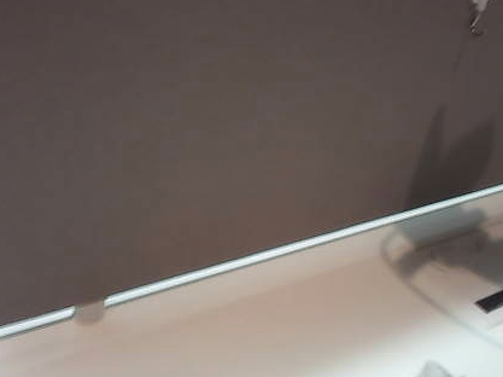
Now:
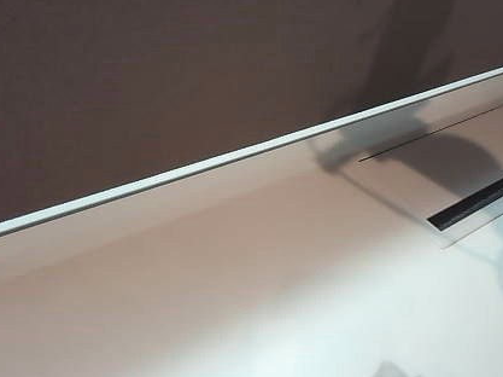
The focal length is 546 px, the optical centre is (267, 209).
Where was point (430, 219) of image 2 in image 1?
[477, 302]
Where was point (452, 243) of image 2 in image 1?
[498, 324]
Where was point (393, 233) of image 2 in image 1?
[445, 313]
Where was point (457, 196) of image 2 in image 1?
out of view
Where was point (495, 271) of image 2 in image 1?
out of view
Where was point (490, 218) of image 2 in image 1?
out of view
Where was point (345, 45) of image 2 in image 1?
[401, 156]
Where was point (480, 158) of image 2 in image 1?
out of view
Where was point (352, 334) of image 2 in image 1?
out of view
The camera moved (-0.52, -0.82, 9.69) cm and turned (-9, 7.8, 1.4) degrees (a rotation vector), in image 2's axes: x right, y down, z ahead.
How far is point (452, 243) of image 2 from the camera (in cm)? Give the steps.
In image 1: (498, 324)
Lens distortion: small
Without the rotation = (498, 324) rotated by (9, -7.8, -1.4) degrees = (413, 229)
Disparity in x = 413 - 452 = -39 px
Pixels from centre = 413 - 267 = 146 px
Depth = (focal length * move right - pixels from centre * move ahead) / disparity = (546 * (-0.52) - 146 * 9.69) / (-39) = (-283.92 - 1414.74) / (-39) = -1698.66 / (-39) = 43.6 cm
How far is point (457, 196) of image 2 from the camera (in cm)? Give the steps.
In image 1: out of view, so can't triangulate
Estimated depth ≈ 47.2 cm
